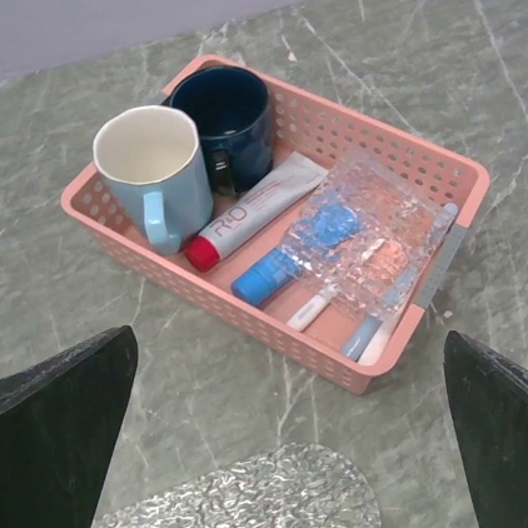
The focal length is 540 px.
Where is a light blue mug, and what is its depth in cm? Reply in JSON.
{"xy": [147, 147], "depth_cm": 45.3}
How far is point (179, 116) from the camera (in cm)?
43.5
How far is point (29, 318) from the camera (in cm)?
47.5
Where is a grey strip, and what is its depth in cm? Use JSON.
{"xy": [277, 516], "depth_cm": 39.8}
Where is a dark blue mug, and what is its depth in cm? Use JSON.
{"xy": [224, 99], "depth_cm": 51.5}
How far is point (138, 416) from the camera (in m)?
0.434
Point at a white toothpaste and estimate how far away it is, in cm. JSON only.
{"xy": [294, 178], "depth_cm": 52.8}
